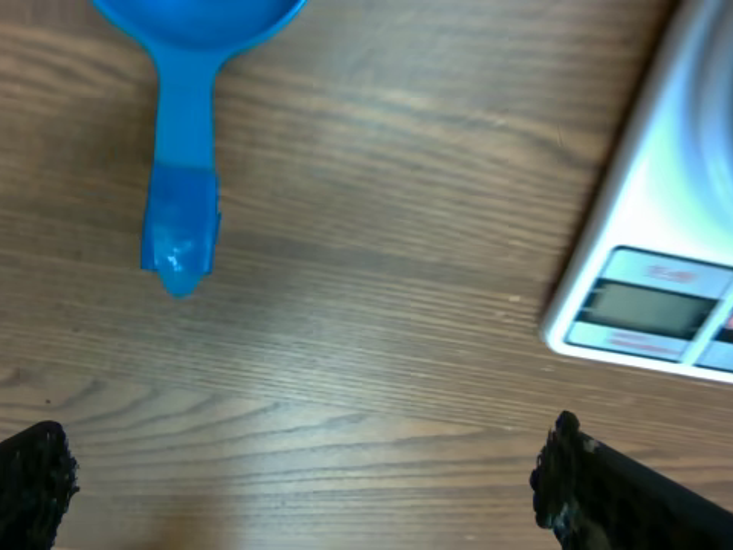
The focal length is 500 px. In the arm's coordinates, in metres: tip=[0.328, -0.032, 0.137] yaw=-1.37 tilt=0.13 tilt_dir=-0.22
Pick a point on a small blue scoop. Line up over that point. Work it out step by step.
Small blue scoop: at (193, 31)
Going straight down, the gripper lands at: (297, 243)
Gap right in the image ≈ -0.037 m
Gap up in the image ≈ 0.086 m
Image right, in the arm's axes = (cos(yaw), sin(yaw)) = (cos(-1.37), sin(-1.37)) = (0.199, -0.980)
Image up, in the arm's axes = (-sin(yaw), cos(yaw)) = (0.980, 0.199)
Move = gap right · image right + gap up · image up = -0.037 · (0.199, -0.980) + 0.086 · (0.980, 0.199) = (0.077, 0.053) m
Target = tip + move = (0.328, -0.032) + (0.077, 0.053) = (0.405, 0.021) m
Length of the move = √(0.077² + 0.053²) = 0.093 m
Lined up to begin with (within 0.02 m)? 0.093 ≥ 0.02, so no
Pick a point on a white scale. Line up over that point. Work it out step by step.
White scale: at (677, 298)
Going straight down, the gripper lands at: (297, 243)
Gap right in the image ≈ 0.181 m
Gap up in the image ≈ -0.024 m
Image right, in the arm's axes = (cos(yaw), sin(yaw)) = (cos(-1.37), sin(-1.37)) = (0.199, -0.980)
Image up, in the arm's axes = (-sin(yaw), cos(yaw)) = (0.980, 0.199)
Move = gap right · image right + gap up · image up = 0.181 · (0.199, -0.980) + (-0.024) · (0.980, 0.199) = (0.012, -0.182) m
Target = tip + move = (0.328, -0.032) + (0.012, -0.182) = (0.340, -0.214) m
Length of the move = √(0.012² + (-0.182)²) = 0.182 m
Lined up to begin with (within 0.02 m)? 0.182 ≥ 0.02, so no
